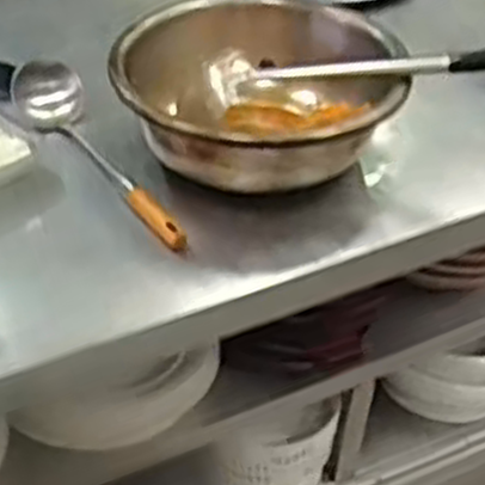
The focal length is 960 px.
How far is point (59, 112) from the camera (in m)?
1.152
